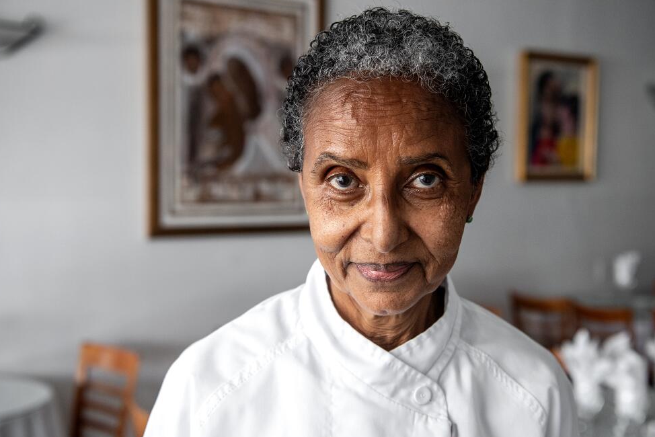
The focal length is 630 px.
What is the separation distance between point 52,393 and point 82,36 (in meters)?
1.72

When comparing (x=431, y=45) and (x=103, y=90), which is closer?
(x=431, y=45)

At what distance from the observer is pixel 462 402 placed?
2.82 feet

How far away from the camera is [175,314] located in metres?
3.43

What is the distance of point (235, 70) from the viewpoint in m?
3.50

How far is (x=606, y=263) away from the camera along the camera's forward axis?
4.84 metres

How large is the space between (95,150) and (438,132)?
278cm

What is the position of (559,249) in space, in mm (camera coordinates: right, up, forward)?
(1745, -235, 4629)

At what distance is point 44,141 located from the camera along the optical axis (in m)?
3.12

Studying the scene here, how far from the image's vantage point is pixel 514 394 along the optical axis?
2.89 feet

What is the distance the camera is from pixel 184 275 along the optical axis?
3446mm

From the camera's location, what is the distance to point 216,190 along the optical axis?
3489 mm

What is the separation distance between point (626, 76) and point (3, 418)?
479 cm

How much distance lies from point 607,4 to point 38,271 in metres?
4.39

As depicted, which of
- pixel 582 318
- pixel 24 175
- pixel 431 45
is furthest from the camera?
pixel 582 318

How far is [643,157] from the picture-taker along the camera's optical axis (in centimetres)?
503

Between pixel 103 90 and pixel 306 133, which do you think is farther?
pixel 103 90

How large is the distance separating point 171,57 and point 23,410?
1857mm

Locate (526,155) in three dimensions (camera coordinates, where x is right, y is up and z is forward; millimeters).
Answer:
(1411, 446, 4397)

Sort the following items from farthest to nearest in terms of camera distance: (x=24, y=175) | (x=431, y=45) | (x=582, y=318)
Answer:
(x=582, y=318) > (x=24, y=175) > (x=431, y=45)

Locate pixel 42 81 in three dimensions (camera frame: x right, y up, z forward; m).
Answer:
(-1.39, 0.67, 3.11)

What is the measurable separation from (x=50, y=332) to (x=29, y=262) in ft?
1.20

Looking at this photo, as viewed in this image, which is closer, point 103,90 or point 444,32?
point 444,32
